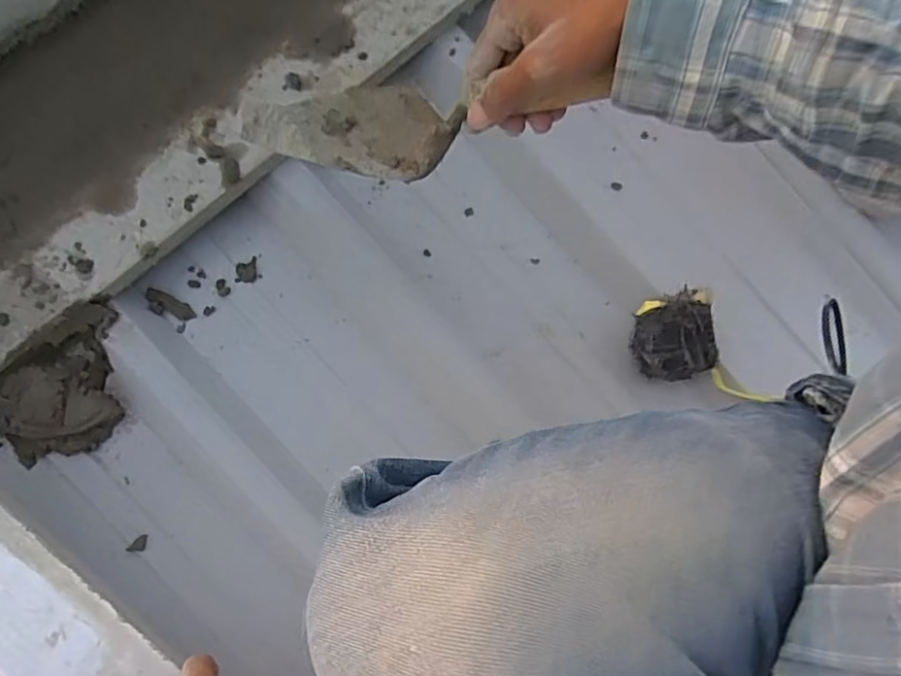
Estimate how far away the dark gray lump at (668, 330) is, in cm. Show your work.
Opposite edges: (684, 288), (684, 381)
Real size: about 9.1 cm
Size in the image = 381 - 288 = 93 px
Focal length: about 600 px
Distance from the camera = focal length * real size / size in the image = 600 * 9.1 / 93 = 58.7 cm
